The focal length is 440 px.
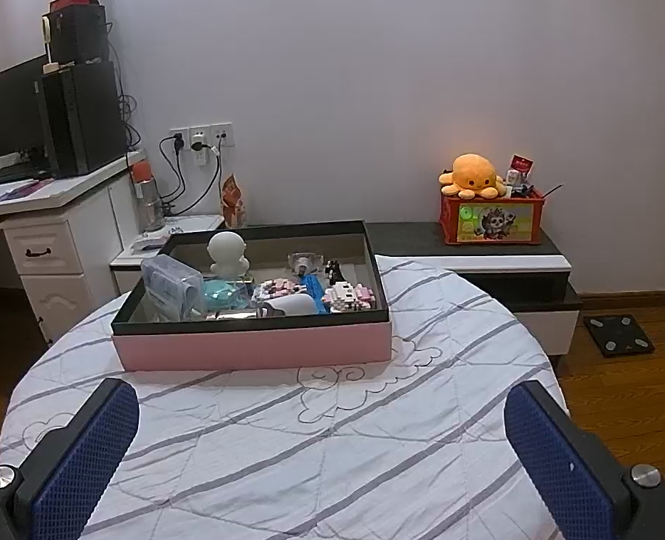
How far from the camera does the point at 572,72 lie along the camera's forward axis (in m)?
1.271

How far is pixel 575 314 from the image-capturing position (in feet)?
4.101

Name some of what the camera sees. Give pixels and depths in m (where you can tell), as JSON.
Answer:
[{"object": "red crate", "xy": [490, 206], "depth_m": 1.303}, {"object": "striped white cover", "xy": [298, 484], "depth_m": 0.298}, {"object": "white figurine", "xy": [228, 252], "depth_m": 0.548}, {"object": "scale", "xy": [619, 334], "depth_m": 1.455}, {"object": "clear plastic case", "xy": [174, 284]}]

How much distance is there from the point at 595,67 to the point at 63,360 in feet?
5.618

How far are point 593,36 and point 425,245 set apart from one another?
3.282 ft

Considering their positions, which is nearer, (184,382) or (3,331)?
(184,382)

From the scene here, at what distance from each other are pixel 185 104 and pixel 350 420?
1420 mm

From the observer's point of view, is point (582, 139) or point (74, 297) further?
point (582, 139)

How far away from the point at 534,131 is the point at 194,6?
4.187 feet

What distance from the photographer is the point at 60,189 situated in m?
1.117

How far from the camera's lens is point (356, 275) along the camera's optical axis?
0.576 meters

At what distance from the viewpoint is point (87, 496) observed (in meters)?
0.076

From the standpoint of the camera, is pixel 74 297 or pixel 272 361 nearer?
pixel 272 361

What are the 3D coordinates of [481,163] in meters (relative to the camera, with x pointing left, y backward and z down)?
(-0.462, -1.274, -0.325)

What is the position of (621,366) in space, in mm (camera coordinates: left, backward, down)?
(-1049, -1318, 353)

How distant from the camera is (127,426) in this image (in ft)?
0.328

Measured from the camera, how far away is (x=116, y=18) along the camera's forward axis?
51.13 inches

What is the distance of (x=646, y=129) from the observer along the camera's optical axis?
1.312m
